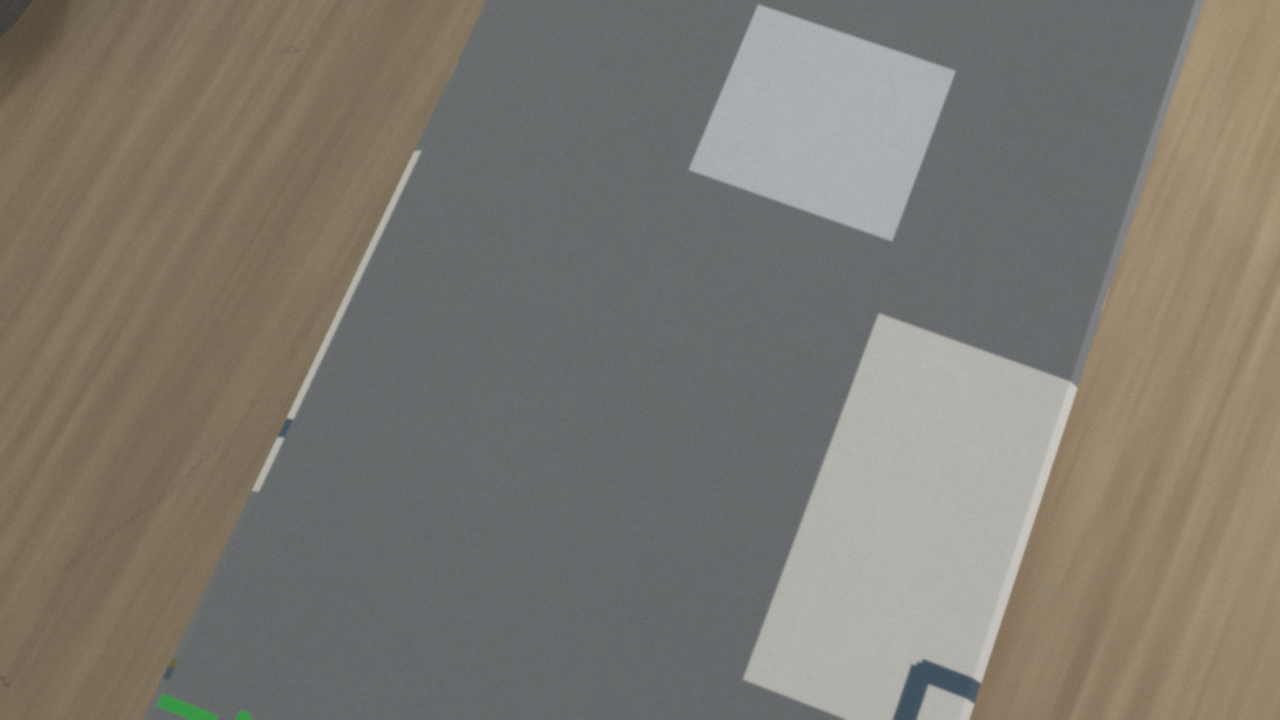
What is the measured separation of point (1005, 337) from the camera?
0.478ft

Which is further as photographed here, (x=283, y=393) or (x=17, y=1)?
(x=17, y=1)

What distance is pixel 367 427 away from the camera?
0.471ft

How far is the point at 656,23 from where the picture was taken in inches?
6.12

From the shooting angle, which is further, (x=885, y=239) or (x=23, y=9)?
(x=23, y=9)

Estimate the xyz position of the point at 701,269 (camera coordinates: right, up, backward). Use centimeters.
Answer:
(0.5, 0.7, -14.8)

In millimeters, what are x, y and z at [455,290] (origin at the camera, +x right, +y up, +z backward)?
(-15, 6, -147)

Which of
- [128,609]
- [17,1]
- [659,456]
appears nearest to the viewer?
[659,456]

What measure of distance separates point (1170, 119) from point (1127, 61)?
26.9cm

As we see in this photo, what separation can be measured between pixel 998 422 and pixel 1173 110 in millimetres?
289

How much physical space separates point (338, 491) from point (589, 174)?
3.4cm

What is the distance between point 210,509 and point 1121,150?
10.57 inches

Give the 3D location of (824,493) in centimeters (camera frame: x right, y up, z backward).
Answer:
(1.5, -1.1, -14.1)

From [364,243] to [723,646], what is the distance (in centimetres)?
27.6

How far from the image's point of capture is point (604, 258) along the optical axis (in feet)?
0.486

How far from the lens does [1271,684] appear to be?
0.366 metres

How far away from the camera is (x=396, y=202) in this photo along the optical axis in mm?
150

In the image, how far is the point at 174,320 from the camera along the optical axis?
394 mm

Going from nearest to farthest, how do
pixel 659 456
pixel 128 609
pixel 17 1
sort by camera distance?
pixel 659 456 < pixel 128 609 < pixel 17 1

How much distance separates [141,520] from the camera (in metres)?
0.379

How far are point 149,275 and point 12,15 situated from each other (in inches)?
2.92

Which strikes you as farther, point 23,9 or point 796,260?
point 23,9

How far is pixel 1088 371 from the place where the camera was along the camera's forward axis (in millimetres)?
389
